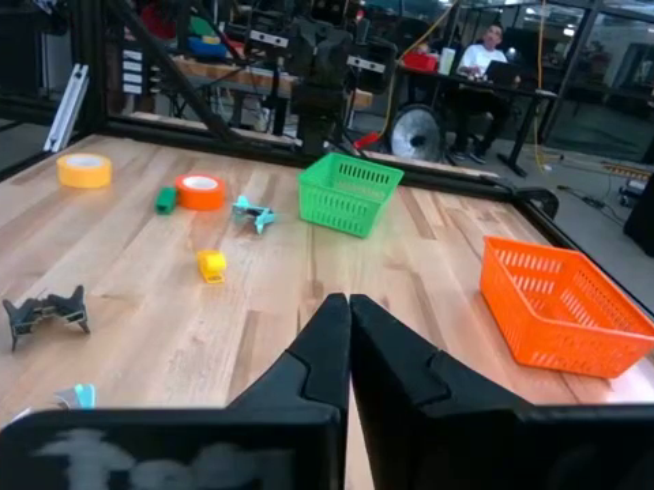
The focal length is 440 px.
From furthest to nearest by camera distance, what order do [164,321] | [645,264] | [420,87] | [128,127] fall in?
1. [420,87]
2. [645,264]
3. [128,127]
4. [164,321]

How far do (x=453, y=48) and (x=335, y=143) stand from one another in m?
3.477

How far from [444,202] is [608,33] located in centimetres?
455.8

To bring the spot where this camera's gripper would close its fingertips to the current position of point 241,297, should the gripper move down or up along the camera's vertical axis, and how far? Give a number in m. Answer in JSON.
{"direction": "down", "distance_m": 0.030}

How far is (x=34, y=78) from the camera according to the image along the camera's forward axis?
75.2cm

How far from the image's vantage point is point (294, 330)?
0.372 metres

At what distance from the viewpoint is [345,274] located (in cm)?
46.6

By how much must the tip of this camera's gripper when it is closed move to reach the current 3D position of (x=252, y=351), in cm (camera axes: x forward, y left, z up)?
(23.0, 6.5, -6.5)

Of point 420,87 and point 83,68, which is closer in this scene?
point 83,68

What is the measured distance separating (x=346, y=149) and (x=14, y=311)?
0.565 m

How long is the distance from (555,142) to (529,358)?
4907mm

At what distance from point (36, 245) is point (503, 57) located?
4.077 m

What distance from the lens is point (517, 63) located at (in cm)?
375.6

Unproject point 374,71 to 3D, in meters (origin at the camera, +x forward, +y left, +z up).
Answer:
(0.547, -0.058, 0.216)

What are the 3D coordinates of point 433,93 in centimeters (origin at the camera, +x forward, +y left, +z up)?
(389.3, -94.1, 133.8)

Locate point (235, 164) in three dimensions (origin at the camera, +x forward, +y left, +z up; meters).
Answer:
(0.708, 0.148, 0.131)

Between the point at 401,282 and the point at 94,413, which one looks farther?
the point at 401,282

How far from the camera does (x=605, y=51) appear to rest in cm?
415.7

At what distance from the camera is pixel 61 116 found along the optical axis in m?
0.640

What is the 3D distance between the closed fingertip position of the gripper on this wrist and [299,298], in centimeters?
30.7

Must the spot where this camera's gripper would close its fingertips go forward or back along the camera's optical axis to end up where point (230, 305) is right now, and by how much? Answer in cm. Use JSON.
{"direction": "forward", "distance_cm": 27.4}

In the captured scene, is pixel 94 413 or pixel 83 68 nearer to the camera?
pixel 94 413

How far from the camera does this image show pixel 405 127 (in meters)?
3.383

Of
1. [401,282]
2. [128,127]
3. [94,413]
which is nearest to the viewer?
[94,413]

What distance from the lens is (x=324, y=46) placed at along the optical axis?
511 mm

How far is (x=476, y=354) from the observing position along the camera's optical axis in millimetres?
389

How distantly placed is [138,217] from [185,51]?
1435 millimetres
